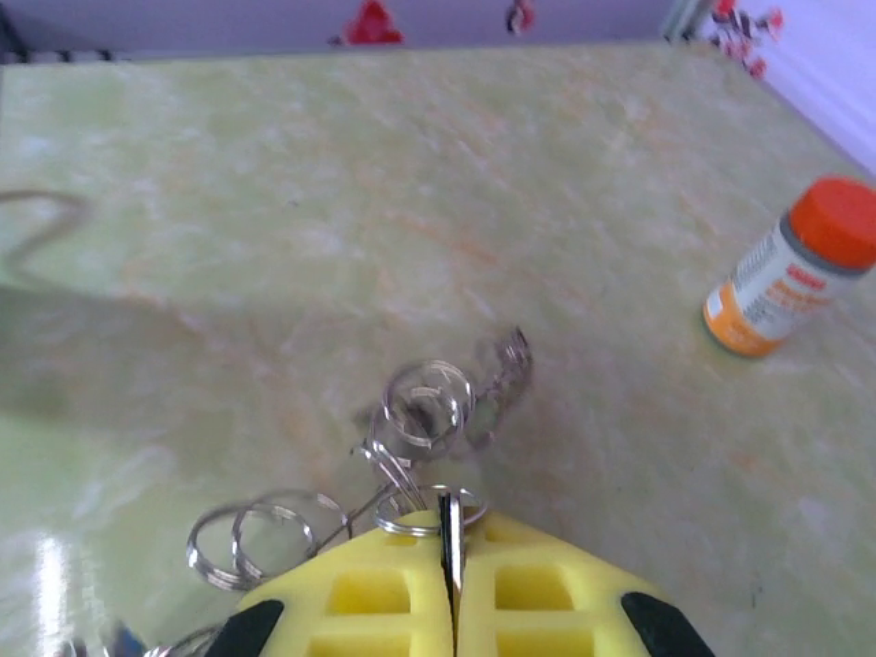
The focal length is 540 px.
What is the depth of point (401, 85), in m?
0.464
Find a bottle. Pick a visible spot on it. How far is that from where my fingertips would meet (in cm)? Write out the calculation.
Where the fingertips would meet: pixel (451, 538), depth ≈ 9.3 cm
Bottle: pixel (819, 247), depth ≈ 27.3 cm
Ahead = object depth - fingertip depth = 27.3 - 9.3 = 18.0 cm
Right of the fingertips ≈ 19.4 cm
Down from the fingertips ≈ -7.9 cm
Straight-line distance = √(ahead² + right² + down²) = √(18.0² + 19.4² + (-7.9)²) = 27.6 cm
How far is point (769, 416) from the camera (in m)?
0.322
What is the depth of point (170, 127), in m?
0.384
